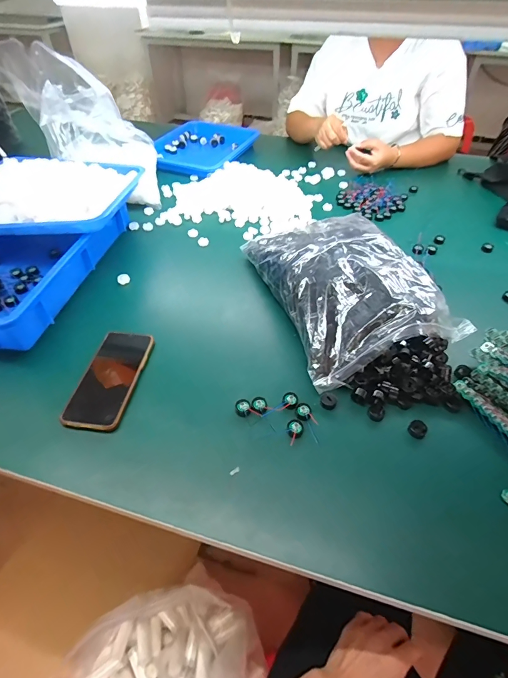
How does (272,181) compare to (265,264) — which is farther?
(272,181)

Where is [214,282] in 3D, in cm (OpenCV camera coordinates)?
(-7.5, -10.7, 68.7)

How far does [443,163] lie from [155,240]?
0.843 meters

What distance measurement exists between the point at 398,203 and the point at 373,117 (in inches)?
13.56

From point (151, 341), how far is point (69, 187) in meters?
0.385

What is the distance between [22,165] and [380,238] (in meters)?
0.684

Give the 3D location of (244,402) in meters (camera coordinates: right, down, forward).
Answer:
(-0.013, 0.085, 0.478)

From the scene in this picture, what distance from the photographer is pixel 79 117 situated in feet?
2.645

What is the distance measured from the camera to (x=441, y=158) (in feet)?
3.431

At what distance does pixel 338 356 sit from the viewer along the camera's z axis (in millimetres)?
501

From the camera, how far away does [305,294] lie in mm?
540

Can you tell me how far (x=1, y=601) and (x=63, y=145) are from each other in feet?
3.709

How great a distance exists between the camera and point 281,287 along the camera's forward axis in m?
0.587

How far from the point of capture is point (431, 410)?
476 millimetres

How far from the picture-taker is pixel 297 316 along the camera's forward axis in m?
0.544

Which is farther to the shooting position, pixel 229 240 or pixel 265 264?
pixel 229 240

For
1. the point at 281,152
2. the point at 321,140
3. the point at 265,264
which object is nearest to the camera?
the point at 265,264

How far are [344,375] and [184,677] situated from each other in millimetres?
516

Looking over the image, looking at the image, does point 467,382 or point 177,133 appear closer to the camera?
point 467,382

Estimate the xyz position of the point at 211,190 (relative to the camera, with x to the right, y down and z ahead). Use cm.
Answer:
(-10.5, -36.3, 87.5)

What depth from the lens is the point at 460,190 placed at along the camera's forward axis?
0.908 m

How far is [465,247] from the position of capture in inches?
29.39

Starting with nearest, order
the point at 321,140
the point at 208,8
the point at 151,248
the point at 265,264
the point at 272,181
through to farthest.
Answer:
the point at 208,8 → the point at 265,264 → the point at 151,248 → the point at 272,181 → the point at 321,140
